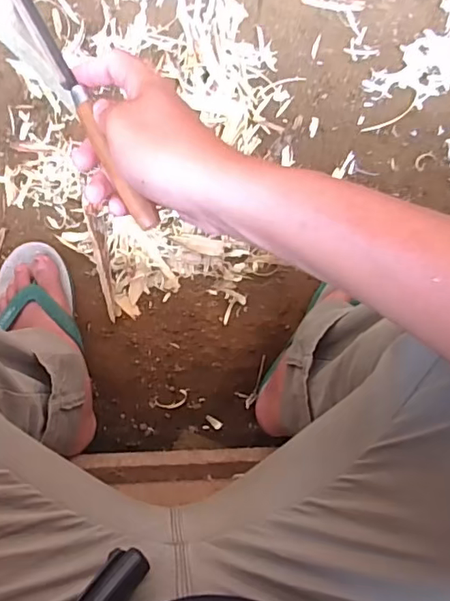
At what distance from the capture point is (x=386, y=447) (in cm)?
35.7

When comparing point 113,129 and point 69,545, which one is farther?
point 69,545

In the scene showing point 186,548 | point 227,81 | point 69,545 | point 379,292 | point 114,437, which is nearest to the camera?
point 379,292

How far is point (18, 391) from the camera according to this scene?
1.591 feet

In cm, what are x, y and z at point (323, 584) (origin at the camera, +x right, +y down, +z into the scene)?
(6.8, 19.7, 36.2)

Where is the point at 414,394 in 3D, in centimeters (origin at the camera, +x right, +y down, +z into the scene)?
(12.5, 6.2, 34.6)

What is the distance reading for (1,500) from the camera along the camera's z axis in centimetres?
33.7

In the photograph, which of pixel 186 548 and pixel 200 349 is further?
pixel 200 349

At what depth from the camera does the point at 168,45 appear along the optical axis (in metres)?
0.633

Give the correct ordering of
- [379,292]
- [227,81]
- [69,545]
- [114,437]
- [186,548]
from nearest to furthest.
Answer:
[379,292] < [69,545] < [186,548] < [227,81] < [114,437]

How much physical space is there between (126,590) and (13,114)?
56.8 cm

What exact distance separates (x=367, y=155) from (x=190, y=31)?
0.263 metres

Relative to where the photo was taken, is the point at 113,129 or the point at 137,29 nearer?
the point at 113,129

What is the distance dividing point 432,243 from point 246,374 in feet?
1.580

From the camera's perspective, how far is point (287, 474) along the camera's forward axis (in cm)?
42.5

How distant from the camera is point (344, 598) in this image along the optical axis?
35.5cm

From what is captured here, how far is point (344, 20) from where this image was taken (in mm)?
653

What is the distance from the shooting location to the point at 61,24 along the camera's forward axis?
635 mm

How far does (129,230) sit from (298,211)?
421 millimetres

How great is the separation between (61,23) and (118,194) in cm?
40.8

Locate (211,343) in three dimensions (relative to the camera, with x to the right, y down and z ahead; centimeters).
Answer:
(-1.8, 5.6, 67.6)

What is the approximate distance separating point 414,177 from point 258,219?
456mm

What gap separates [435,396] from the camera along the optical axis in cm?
33.0
